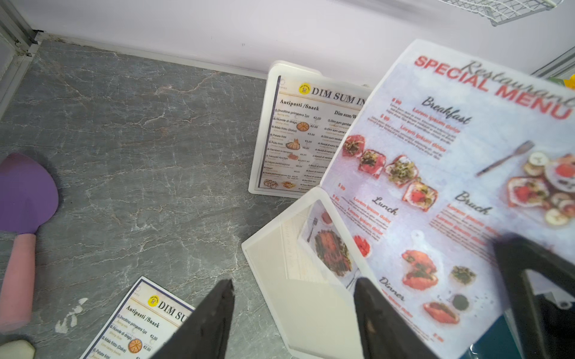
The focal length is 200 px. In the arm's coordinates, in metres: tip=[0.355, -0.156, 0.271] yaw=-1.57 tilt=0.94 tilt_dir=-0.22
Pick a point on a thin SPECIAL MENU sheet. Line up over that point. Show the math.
Thin SPECIAL MENU sheet: pixel (435, 174)
Spot straight below the gripper: (243, 281)
Offset right in the image ≈ 0.096 m
Offset up in the image ≈ 0.063 m
Image right, in the arm's axes = (cos(yaw), sin(yaw)) = (cos(-1.57), sin(-1.57)) = (0.001, -1.000)
Image up, in the arm's axes = (-sin(yaw), cos(yaw)) = (1.000, 0.001)
Move = offset right * image right + offset up * image up = 0.096 * (0.001, -1.000) + 0.063 * (1.000, 0.001) = (0.063, -0.096) m
Goal = tip + move = (0.355, -0.156) + (0.063, -0.096) = (0.418, -0.252) m
Distance to move = sqrt(0.063^2 + (-0.096)^2) = 0.115 m
Already lined up (within 0.02 m)? 0.115 >= 0.02, so no
